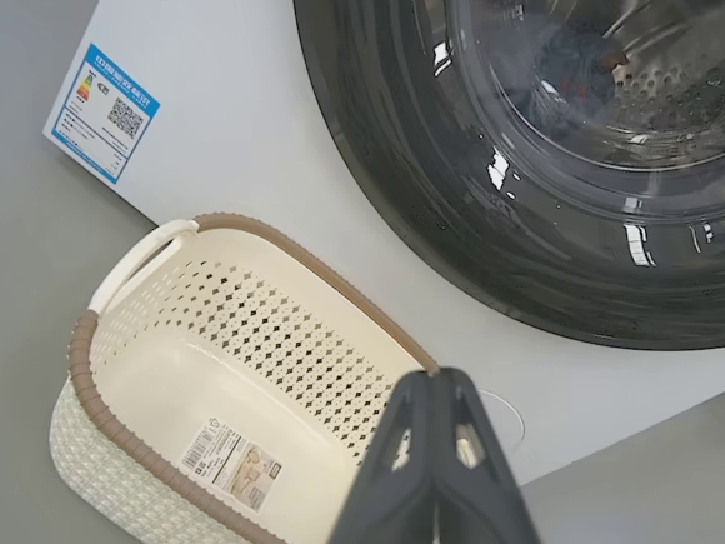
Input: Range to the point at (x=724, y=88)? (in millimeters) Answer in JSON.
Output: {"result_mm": 368}
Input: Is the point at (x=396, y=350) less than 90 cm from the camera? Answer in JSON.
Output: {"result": true}
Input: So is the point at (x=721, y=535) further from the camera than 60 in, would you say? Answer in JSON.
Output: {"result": false}
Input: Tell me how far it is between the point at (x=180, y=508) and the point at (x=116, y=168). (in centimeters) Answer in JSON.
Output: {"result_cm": 30.6}
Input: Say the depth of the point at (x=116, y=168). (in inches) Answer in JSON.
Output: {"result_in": 21.7}
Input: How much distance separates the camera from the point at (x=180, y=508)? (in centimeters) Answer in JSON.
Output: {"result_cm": 37.3}
